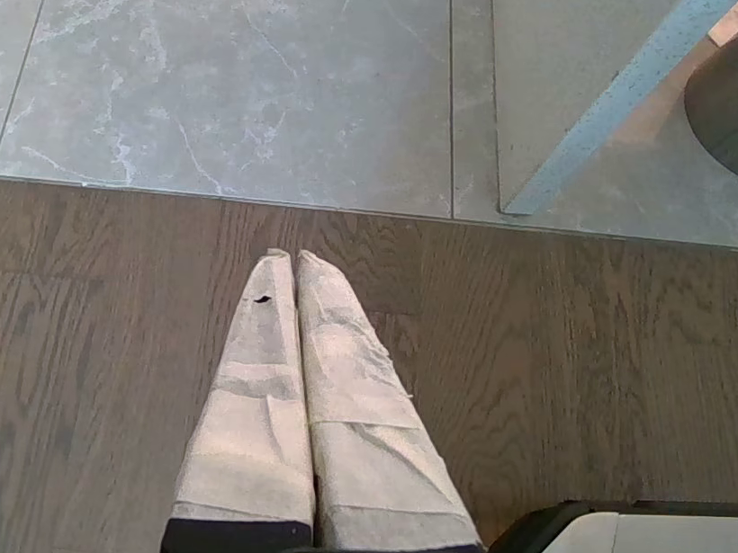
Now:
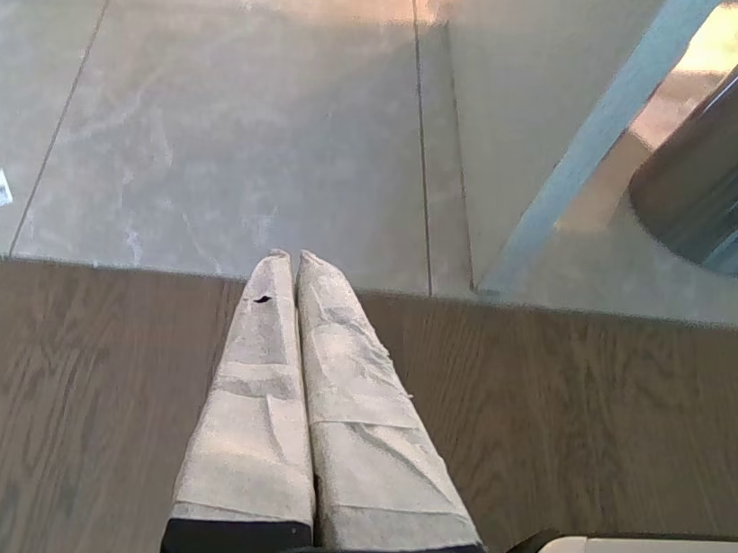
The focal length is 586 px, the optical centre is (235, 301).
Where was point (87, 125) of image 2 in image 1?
[69, 19]
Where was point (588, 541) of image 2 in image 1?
[619, 517]
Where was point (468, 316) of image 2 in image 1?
[492, 242]
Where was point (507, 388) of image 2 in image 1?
[529, 321]
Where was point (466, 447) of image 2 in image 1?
[482, 384]
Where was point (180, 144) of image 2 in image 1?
[175, 41]
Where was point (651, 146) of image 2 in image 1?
[721, 39]
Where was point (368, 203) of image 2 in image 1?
[387, 111]
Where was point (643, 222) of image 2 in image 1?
[695, 132]
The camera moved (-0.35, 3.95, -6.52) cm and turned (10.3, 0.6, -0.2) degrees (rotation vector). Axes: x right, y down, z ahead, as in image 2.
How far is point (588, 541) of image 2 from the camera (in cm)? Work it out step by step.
In image 1: (619, 517)
Lens distortion: small
Without the rotation = (619, 517) rotated by (-10.3, -0.6, 0.2) degrees = (643, 646)
Disparity in y = 646 − 541 = 105 px
Pixels from centre = 646 − 301 = 345 px
Depth = (focal length × move down − pixels from centre × move ahead) ÷ disparity = (586 × 3.95 − 345 × (-6.52)) ÷ 105 = (2314.7 − (-2249.4)) ÷ 105 = 4564.1 ÷ 105 = 43.5 cm
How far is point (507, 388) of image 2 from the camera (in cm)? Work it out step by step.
In image 1: (529, 321)
Lens distortion: small
Without the rotation = (529, 321) rotated by (-10.3, -0.6, 0.2) degrees = (528, 429)
Disparity in y = 429 − 388 = 41 px
Pixels from centre = 429 − 301 = 128 px
Depth = (focal length × move down − pixels from centre × move ahead) ÷ disparity = (586 × 3.95 − 128 × (-6.52)) ÷ 41 = (2314.7 − (-834.56)) ÷ 41 = 3149.26 ÷ 41 = 76.8 cm
